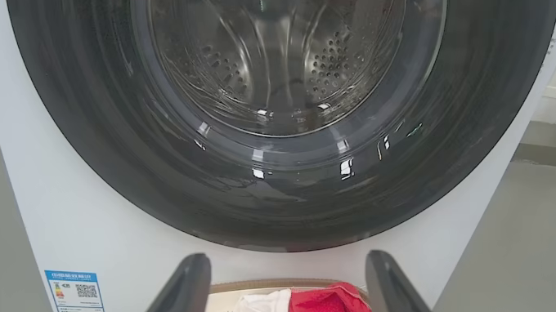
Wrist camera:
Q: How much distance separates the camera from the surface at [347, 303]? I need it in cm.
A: 50.1 cm
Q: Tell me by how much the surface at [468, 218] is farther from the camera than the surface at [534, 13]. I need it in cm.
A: 12.1 cm
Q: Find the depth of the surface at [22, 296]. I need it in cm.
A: 59.8 cm
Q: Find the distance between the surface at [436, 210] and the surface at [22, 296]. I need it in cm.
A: 63.5 cm
